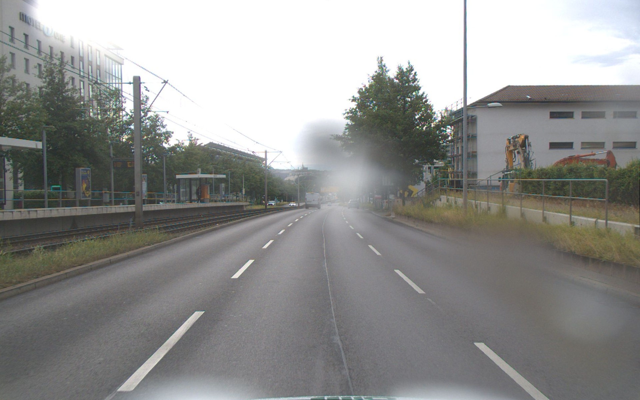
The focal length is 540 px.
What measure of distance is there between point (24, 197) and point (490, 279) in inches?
2362

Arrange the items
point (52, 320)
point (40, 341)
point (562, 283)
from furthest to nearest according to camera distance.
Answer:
point (562, 283)
point (52, 320)
point (40, 341)

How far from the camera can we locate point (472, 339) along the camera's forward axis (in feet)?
20.1

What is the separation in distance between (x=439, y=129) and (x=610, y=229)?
98.7 ft

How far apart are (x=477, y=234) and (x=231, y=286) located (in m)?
11.3

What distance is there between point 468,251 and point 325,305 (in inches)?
396

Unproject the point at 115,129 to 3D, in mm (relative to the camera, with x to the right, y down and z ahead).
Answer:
(-24408, -7414, 62513)

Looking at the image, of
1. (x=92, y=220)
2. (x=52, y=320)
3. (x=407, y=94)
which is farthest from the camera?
(x=407, y=94)

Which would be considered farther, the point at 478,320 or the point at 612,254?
the point at 612,254

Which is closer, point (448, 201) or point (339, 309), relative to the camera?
point (339, 309)

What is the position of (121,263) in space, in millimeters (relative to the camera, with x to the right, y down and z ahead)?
(-4721, 1473, 12468)

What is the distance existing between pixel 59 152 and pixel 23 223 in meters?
29.8

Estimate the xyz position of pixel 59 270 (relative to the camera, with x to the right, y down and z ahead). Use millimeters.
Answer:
(-5014, 1329, 10162)

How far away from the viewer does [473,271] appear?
1220cm

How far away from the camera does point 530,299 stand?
8856 mm

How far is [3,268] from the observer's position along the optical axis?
10212mm

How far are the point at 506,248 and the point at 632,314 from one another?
7.98 m

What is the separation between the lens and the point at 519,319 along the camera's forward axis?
7.27 m

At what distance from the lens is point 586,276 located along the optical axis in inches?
419

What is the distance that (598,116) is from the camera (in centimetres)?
6346

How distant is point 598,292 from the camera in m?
9.47

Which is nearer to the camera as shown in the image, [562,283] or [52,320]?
[52,320]

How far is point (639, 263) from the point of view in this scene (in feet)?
30.9
